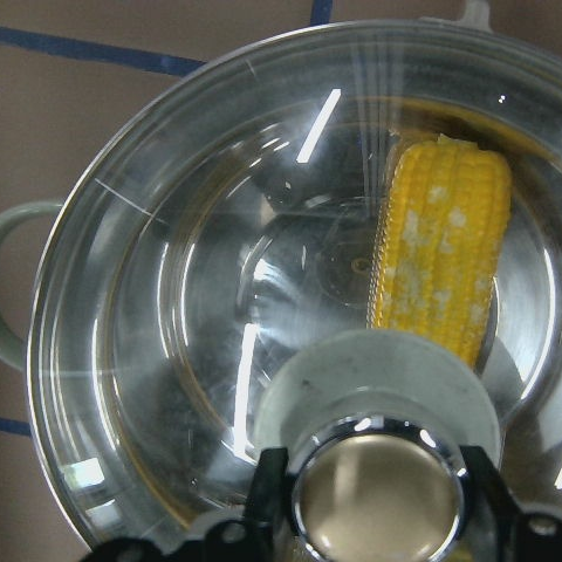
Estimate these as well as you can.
TCP to the lid at (213, 248) along tool axis	115mm
the corn at (444, 221) lateral offset from jaws	32mm right
the corn at (444, 221) approach depth from the fingertips	62mm
